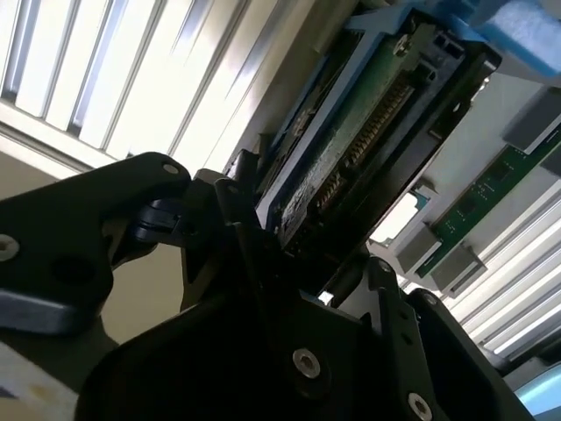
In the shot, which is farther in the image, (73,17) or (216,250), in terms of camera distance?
(73,17)

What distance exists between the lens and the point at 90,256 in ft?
0.222

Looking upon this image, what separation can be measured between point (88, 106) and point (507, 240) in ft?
1.055

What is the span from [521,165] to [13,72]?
1.040 feet

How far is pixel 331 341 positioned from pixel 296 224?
1.57 inches

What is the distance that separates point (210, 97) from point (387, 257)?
171mm

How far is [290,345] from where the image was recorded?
68mm

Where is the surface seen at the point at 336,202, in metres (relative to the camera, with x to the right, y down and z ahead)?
(0.017, -0.002, 0.101)

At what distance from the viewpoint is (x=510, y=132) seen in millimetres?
218

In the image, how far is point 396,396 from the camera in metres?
0.067

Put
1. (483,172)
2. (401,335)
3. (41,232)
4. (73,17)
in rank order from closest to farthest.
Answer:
(41,232) → (401,335) → (73,17) → (483,172)

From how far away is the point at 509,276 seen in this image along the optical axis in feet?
0.958

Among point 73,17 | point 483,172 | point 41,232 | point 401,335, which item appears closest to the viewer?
point 41,232

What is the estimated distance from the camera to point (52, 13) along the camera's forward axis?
19.5 centimetres

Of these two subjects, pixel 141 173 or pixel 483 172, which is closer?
pixel 141 173

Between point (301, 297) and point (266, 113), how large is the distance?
158 mm

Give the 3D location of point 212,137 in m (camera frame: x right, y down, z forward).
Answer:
(-0.044, -0.047, 0.231)

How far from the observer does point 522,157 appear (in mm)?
210

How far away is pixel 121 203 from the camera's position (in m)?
0.085

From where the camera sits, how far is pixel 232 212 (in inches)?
4.28

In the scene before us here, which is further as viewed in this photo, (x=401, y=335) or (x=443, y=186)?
(x=443, y=186)

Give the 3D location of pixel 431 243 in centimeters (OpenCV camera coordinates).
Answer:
(10.6, 2.4, 24.1)

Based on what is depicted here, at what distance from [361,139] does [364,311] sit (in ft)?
0.167
